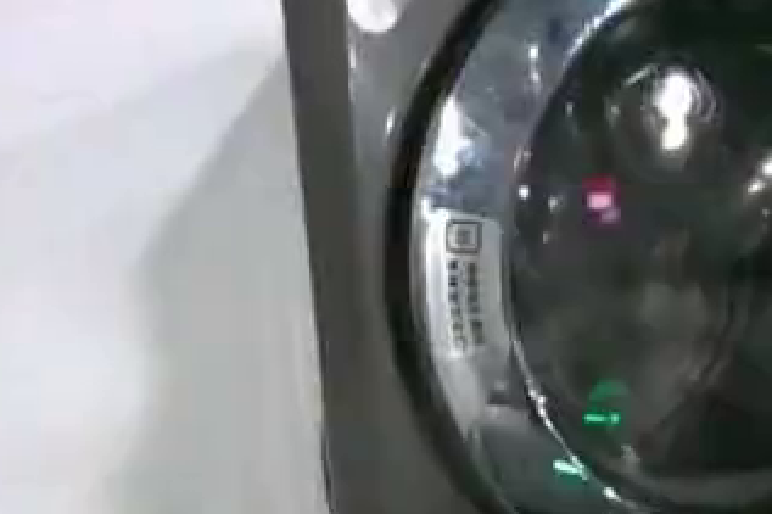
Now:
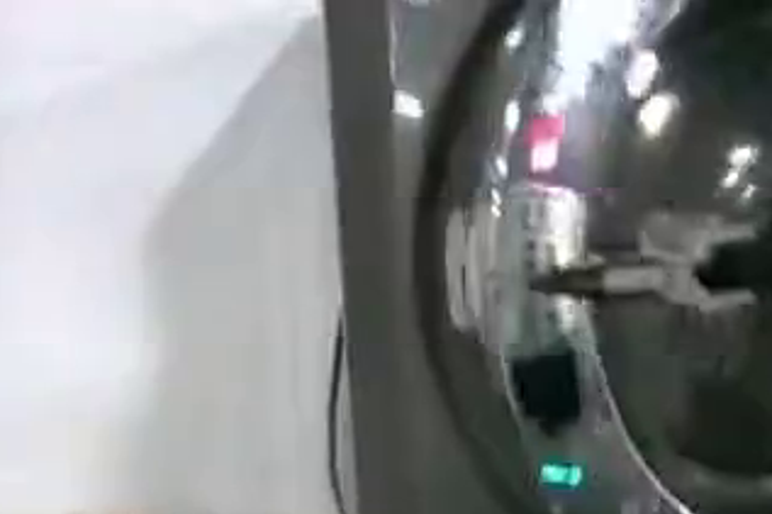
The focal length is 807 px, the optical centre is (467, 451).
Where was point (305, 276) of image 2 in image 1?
[294, 299]
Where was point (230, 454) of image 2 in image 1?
[225, 476]
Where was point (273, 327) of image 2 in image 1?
[265, 350]
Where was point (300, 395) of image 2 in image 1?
[293, 416]
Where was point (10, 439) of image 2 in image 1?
[10, 468]
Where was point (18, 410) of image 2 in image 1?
[16, 439]
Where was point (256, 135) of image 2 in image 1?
[242, 163]
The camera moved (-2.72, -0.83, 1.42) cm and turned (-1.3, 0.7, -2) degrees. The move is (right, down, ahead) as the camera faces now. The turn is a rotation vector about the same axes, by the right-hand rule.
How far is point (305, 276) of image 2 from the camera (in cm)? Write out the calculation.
In image 1: (294, 299)
Lens distortion: small
Without the rotation = (294, 299) rotated by (1.3, -0.7, 2) degrees = (289, 273)
Shift in x = 289 - 305 = -16 px
Pixels from centre = 289 - 467 = -178 px
Depth = (focal length * move right - pixels from centre * move ahead) / shift = (807 * (-2.72) - (-178) * 1.42) / (-16) = (-2195.04 - (-252.76)) / (-16) = -1942.28 / (-16) = 121.4 cm
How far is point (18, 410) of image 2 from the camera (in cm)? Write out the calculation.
In image 1: (16, 439)
Lens distortion: small
Without the rotation = (16, 439) rotated by (1.3, -0.7, 2) degrees = (4, 404)
Shift in x = 4 - 18 = -14 px
Pixels from centre = 4 - 467 = -463 px
Depth = (focal length * move right - pixels from centre * move ahead) / shift = (807 * (-2.72) - (-463) * 1.42) / (-14) = (-2195.04 - (-657.46)) / (-14) = -1537.58 / (-14) = 109.8 cm
